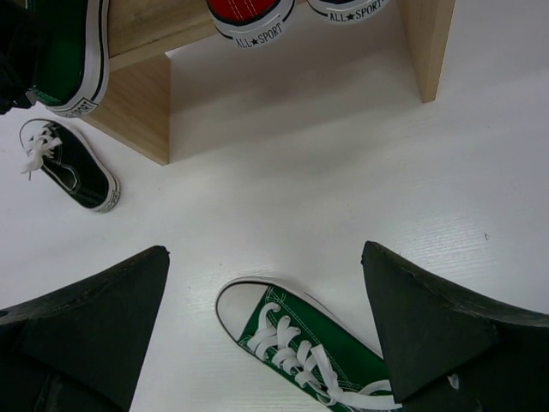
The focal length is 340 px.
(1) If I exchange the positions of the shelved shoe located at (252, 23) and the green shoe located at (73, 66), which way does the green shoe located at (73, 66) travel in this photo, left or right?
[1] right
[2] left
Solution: [1] right
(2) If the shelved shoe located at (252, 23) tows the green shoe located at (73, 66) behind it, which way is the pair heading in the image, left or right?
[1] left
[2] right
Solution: [2] right
